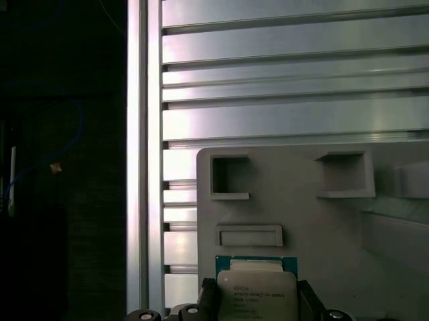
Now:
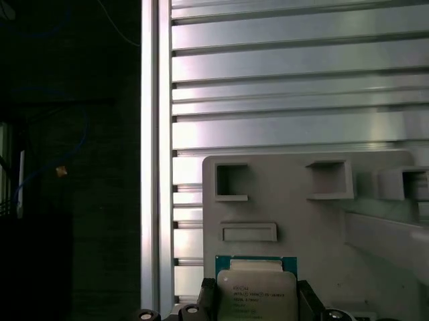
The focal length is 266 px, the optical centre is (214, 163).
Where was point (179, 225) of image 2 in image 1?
[170, 226]
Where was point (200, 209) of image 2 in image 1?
[194, 209]
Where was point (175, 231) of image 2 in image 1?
[165, 233]
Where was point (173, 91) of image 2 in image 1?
[163, 74]
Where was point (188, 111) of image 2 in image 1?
[180, 97]
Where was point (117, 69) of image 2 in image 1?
[113, 62]
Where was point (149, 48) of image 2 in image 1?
[136, 26]
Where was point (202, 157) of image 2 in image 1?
[196, 149]
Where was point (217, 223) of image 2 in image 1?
[213, 225]
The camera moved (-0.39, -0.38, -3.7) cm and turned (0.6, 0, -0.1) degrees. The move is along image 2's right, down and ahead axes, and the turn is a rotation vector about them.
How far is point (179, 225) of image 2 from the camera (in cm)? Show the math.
In image 1: (170, 226)
Lens distortion: small
Without the rotation = (170, 226) rotated by (-0.6, 0, 0.1) degrees = (170, 229)
Parallax in x = 170 − 179 = -9 px, too small to triangulate
Depth ≈ 29.5 cm
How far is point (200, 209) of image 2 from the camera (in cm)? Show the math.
In image 1: (194, 209)
Lens distortion: small
Without the rotation = (194, 209) rotated by (-0.6, 0, 0.1) degrees = (194, 212)
Parallax in x = 194 − 200 = -6 px, too small to triangulate
Depth ≈ 29.1 cm
